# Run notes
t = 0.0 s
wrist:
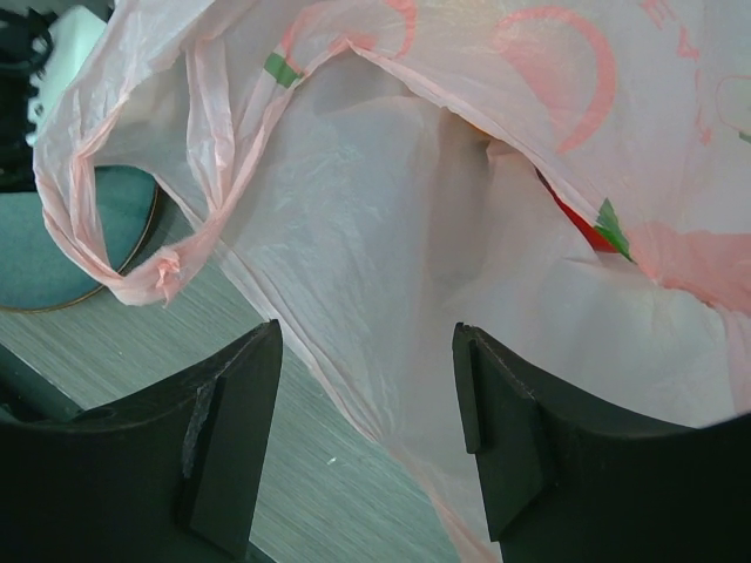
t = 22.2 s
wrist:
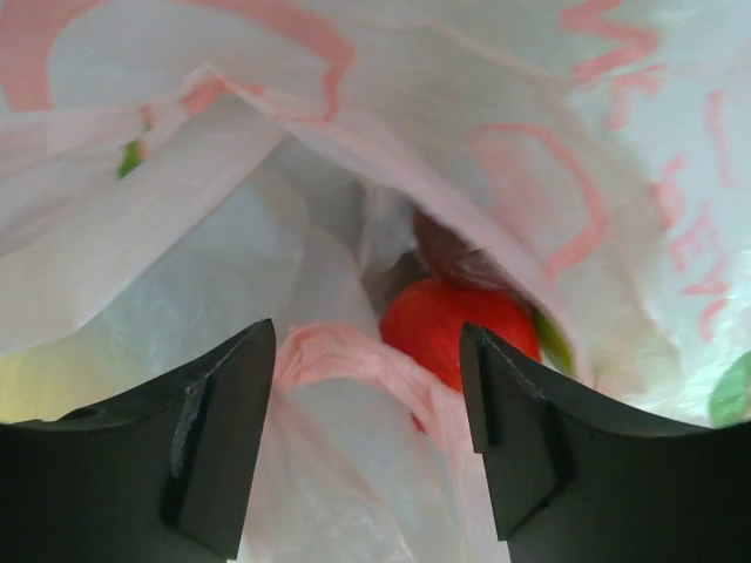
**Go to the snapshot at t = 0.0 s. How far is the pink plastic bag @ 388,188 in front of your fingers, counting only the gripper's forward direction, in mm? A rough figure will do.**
91

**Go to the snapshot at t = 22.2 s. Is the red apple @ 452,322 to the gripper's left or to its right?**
right

